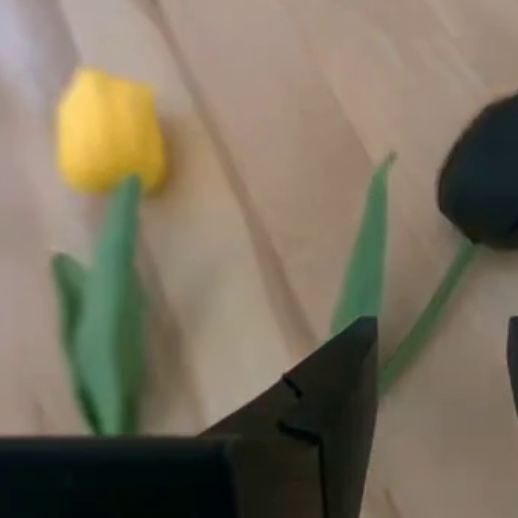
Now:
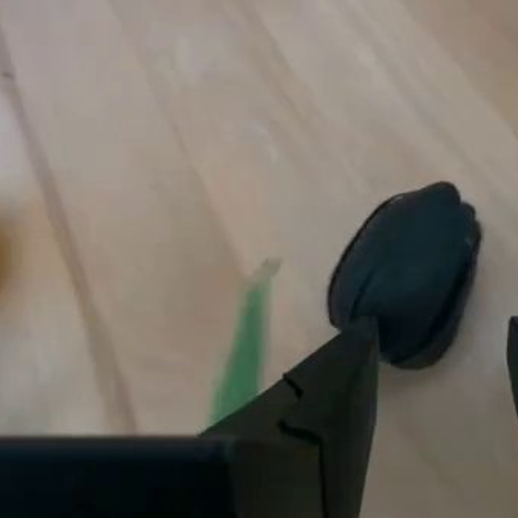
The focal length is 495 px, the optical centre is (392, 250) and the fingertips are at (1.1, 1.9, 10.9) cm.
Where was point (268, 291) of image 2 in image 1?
[386, 181]
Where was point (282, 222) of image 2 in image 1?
[402, 117]
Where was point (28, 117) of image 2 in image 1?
[174, 39]
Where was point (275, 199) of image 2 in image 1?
[395, 98]
